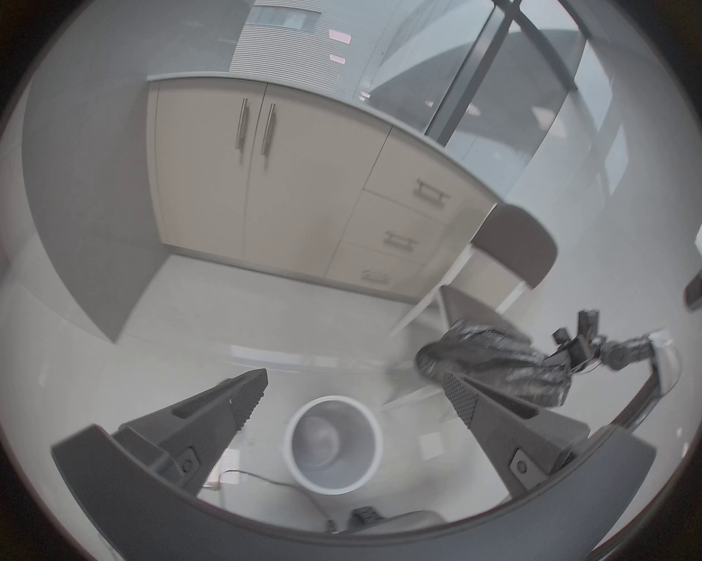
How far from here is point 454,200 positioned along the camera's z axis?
0.64 meters

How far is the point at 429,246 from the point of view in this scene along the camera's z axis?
804 millimetres

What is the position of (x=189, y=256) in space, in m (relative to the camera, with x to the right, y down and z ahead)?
(-0.809, -0.124, 0.761)

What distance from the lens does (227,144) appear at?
427 mm

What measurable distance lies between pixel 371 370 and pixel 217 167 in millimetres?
968

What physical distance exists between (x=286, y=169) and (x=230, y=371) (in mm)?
701

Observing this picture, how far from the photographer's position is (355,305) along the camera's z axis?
100.1cm

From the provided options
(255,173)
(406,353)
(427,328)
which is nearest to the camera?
(255,173)

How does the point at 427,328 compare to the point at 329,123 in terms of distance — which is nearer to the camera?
the point at 329,123

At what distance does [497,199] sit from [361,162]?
59.1 cm

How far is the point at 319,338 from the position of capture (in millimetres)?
787

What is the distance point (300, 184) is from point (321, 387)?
0.72m

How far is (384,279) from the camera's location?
3.084 ft

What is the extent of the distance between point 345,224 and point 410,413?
0.84m

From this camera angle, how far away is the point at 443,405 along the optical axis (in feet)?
2.52

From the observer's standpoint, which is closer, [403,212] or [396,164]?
[396,164]

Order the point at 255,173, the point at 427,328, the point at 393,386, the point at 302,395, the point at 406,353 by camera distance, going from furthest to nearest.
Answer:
1. the point at 427,328
2. the point at 406,353
3. the point at 393,386
4. the point at 302,395
5. the point at 255,173

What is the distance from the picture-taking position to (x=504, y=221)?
1.541ft

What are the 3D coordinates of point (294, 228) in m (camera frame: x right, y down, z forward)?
(-0.213, -0.198, 0.681)

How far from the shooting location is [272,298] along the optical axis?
0.83 metres

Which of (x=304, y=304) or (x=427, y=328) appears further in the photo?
(x=427, y=328)

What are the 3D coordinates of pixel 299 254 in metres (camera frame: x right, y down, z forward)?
(-0.217, -0.110, 0.775)

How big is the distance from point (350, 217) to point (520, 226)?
0.59 meters
